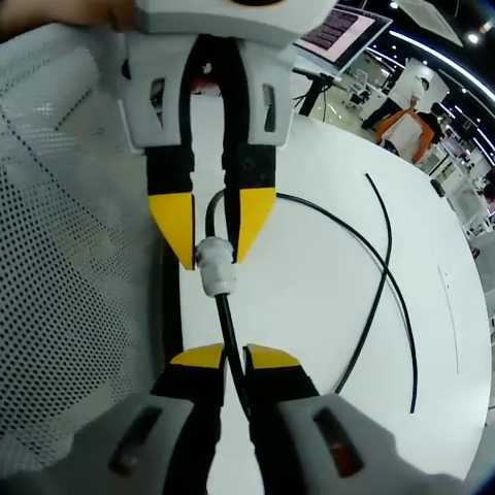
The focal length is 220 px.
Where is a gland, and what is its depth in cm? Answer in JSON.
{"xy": [216, 264], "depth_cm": 10.9}
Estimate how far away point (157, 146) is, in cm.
8.1
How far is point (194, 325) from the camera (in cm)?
18.4
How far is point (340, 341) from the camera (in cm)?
21.3
